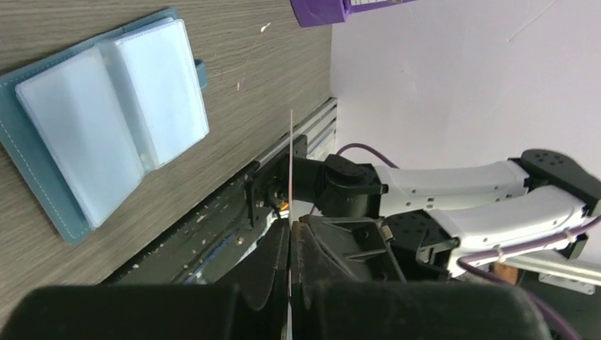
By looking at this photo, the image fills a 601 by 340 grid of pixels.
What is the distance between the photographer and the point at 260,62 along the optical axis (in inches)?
16.98

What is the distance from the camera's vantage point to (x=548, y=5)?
588mm

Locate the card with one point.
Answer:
[291,167]

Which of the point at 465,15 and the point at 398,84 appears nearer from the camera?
the point at 465,15

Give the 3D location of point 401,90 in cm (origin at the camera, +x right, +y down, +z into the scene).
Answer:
(20.1, -15.8, 72.5)

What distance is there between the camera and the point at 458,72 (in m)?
0.68

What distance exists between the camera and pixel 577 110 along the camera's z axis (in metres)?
0.63

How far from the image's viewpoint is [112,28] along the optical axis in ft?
0.76

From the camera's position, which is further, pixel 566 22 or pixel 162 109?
pixel 566 22

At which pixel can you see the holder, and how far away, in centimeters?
[99, 122], 21.8 centimeters

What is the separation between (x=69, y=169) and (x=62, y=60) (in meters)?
0.06

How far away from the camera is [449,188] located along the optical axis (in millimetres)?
463

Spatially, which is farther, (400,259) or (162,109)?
(400,259)

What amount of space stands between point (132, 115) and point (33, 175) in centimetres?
7.3

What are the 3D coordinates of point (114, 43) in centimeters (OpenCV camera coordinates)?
(-11.4, -7.8, 22.0)

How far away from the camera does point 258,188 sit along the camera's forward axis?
463 mm

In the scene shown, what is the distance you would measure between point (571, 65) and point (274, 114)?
1.679ft

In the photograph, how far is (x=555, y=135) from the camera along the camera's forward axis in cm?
66.1

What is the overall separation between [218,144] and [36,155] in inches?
7.69
